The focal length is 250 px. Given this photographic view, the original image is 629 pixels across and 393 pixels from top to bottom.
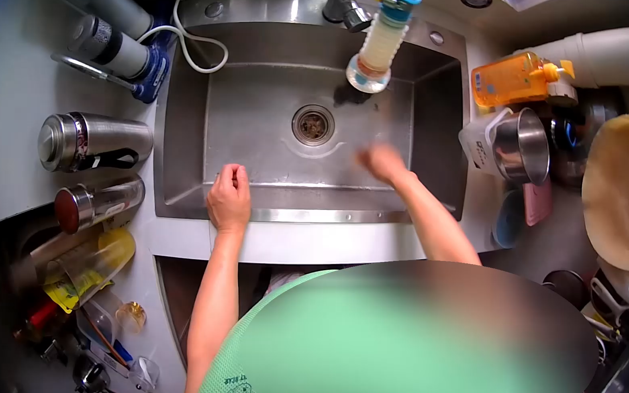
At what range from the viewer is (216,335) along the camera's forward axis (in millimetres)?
289

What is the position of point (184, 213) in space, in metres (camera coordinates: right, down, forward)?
(-0.244, 0.033, 0.418)

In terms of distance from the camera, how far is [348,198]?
60.1 centimetres

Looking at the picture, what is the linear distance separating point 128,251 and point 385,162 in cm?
52.5

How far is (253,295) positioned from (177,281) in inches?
11.22

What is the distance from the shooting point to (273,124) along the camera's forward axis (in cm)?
61.7

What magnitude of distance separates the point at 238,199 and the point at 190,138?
0.304m

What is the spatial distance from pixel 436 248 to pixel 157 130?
1.719ft

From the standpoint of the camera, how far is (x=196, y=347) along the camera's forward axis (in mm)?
266

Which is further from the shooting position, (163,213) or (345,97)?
(345,97)

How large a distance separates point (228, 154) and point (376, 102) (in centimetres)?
42.5

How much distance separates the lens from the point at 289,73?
59.0cm

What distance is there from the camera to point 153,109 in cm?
37.8

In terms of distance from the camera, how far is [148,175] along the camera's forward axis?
398 mm

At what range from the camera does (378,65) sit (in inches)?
8.14

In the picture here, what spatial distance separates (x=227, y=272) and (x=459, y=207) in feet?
1.626

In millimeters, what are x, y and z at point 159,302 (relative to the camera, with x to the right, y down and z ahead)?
(-350, 239, 440)

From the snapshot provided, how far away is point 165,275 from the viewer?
598mm

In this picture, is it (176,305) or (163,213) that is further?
(176,305)

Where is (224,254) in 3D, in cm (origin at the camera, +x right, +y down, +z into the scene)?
(-14.4, 9.3, 36.8)
